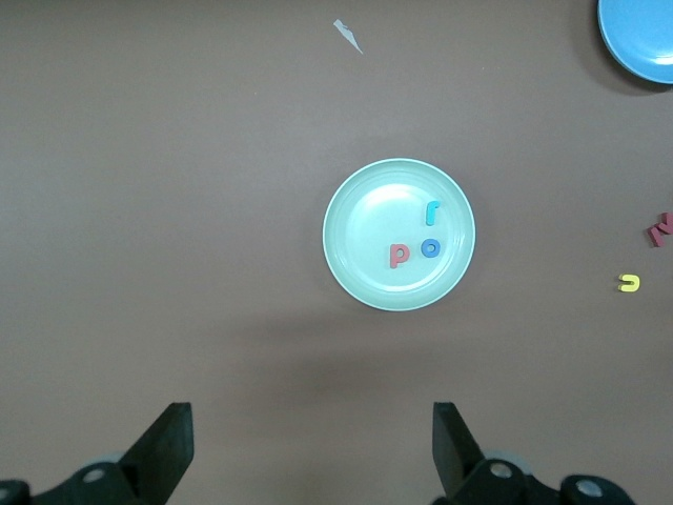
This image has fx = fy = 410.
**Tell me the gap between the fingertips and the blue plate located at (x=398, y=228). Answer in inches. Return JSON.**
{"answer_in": 16.0}

